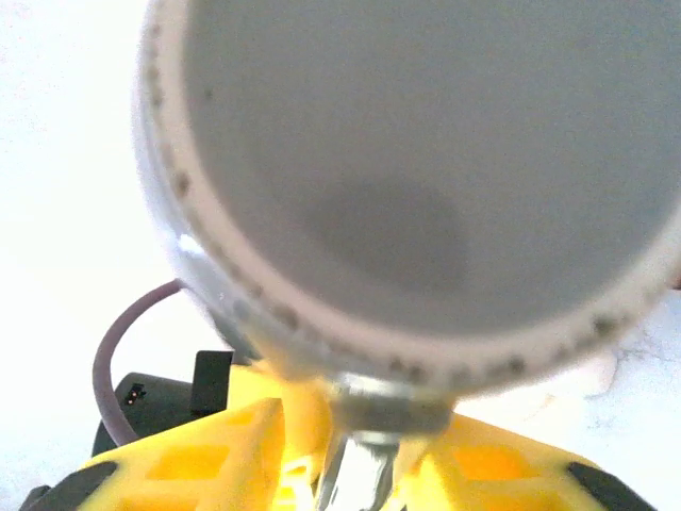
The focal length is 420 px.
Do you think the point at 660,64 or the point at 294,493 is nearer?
the point at 660,64

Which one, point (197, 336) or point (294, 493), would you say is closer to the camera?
point (294, 493)

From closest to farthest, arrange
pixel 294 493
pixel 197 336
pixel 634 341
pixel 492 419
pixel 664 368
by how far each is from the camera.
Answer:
pixel 294 493
pixel 664 368
pixel 634 341
pixel 492 419
pixel 197 336

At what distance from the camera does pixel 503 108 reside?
2.43 inches

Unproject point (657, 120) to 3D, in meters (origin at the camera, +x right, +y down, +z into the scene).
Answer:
(0.046, -0.020, 0.060)

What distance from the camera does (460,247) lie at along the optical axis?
6.0cm

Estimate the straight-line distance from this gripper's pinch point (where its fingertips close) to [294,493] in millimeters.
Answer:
34

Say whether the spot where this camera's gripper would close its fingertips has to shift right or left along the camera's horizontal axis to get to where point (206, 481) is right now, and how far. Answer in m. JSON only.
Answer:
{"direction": "left", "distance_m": 0.020}

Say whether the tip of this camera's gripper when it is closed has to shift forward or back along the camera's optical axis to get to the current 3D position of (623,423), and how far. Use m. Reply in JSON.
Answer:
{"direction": "forward", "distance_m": 0.272}

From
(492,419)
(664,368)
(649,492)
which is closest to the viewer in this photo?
(649,492)

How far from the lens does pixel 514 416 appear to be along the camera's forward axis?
47.9 centimetres

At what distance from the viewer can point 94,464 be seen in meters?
0.063

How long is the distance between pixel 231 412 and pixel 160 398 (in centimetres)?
17.1

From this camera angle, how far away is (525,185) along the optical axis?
61 mm

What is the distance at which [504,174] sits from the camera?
61 mm

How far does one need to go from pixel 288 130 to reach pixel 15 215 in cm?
60.8

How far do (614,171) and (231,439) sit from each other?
0.074 m

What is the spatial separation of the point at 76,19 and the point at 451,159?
0.644 m

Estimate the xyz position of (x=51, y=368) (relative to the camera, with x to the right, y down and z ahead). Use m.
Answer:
(-0.377, 0.143, 0.542)

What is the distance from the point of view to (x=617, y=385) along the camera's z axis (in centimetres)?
38.3

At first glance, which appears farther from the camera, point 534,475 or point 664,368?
point 664,368

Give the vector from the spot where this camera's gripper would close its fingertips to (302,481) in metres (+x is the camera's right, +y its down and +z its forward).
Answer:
(-0.010, 0.021, 0.014)

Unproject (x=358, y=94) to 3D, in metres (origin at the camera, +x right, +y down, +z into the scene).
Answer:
(0.003, -0.024, 0.061)

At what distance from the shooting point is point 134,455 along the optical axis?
0.066 metres

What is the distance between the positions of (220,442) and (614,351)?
439 millimetres

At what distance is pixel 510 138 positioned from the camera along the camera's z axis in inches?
2.42

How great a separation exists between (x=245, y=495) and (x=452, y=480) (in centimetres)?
3.4
